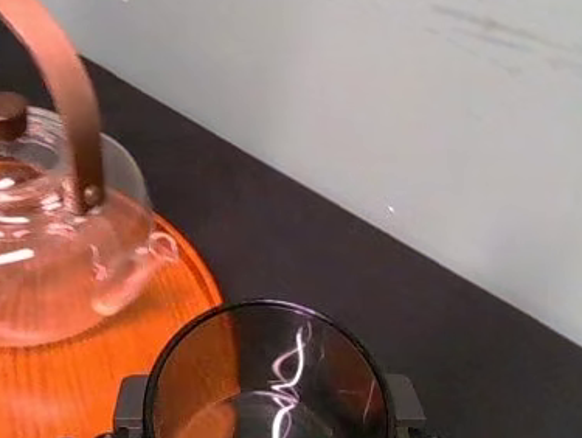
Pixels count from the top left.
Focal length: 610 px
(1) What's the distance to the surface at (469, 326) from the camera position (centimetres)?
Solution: 39.0
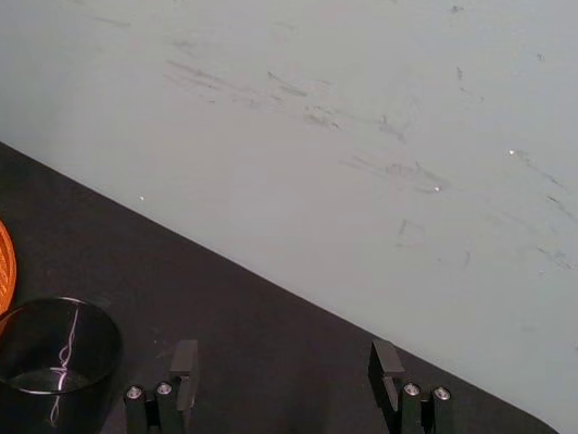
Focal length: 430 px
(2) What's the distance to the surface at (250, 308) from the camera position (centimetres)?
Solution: 39.0
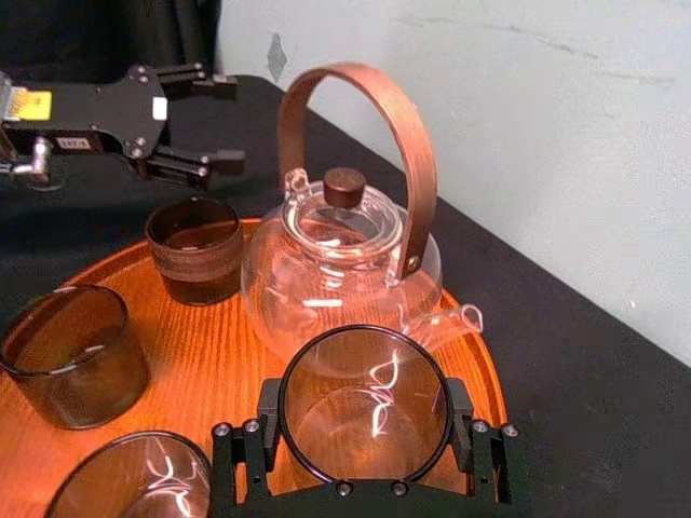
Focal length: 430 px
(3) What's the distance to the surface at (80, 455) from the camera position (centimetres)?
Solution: 24.5
